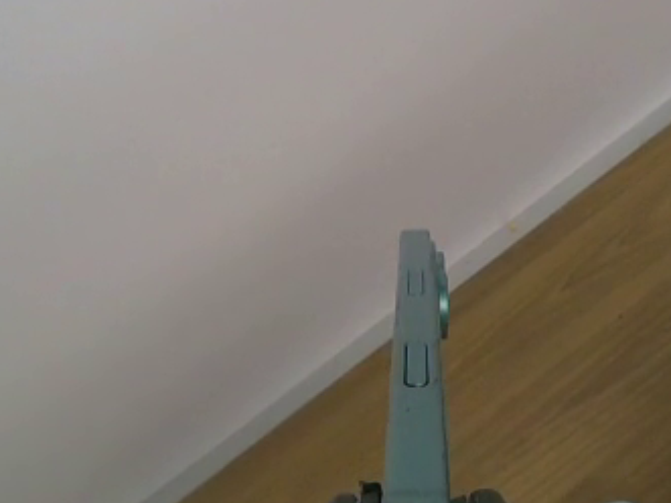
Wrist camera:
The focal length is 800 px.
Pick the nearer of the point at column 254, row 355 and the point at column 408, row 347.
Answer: the point at column 408, row 347
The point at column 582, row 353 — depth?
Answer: 18.8 inches
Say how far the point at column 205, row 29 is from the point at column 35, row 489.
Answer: 13.6 inches
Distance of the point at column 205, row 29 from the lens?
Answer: 17.0 inches
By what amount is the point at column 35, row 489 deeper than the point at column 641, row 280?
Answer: 3.3 inches
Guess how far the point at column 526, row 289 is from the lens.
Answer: 20.9 inches
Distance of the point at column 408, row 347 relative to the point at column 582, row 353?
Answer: 15.1 inches
